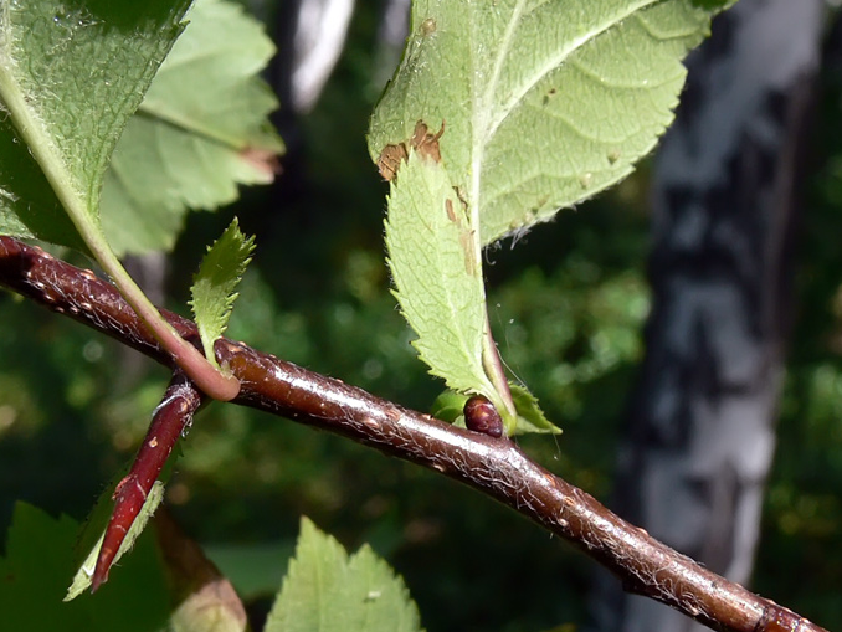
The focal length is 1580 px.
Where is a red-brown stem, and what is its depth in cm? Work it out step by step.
Pixel: (147, 468)
Endpoints: (93, 592), (189, 380)
Size in pixels = sqrt((189 - 93)^2 + (592 - 380)^2) = 233 px
Real size: about 1.2 cm
Distance = focal length * real size / size in pixels = 1580 * 1.2 / 233 = 8.1 cm
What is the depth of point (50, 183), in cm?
8.6
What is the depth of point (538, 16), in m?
0.099
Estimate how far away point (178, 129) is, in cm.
13.9
